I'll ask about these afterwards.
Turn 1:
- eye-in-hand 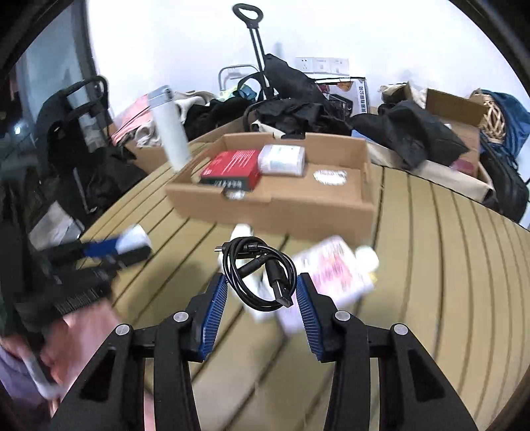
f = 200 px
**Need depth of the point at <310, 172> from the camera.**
38.0 cm

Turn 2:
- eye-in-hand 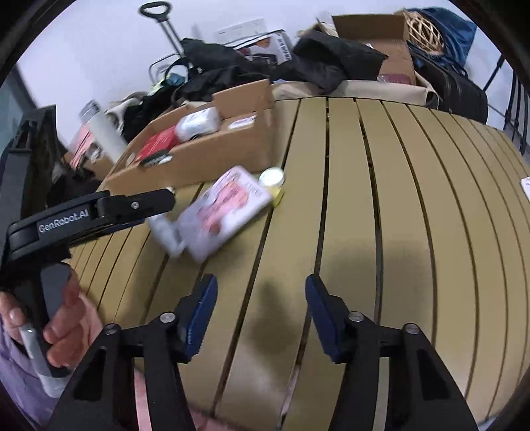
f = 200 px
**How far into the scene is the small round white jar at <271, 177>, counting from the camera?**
24.3 cm

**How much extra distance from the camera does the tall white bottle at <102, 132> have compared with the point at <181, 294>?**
16.6 cm

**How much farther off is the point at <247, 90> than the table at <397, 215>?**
16.4 cm

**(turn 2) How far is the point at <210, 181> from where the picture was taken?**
28.6 cm

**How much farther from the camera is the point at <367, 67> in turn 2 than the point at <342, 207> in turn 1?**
8.0 cm

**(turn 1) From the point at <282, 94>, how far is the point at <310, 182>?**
52.7 cm

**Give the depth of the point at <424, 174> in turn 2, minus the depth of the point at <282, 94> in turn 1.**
-47.3 cm

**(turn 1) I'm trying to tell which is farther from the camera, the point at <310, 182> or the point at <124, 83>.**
the point at <124, 83>

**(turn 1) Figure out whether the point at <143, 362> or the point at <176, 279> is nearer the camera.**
the point at <143, 362>

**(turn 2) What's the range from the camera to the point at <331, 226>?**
19.5 cm

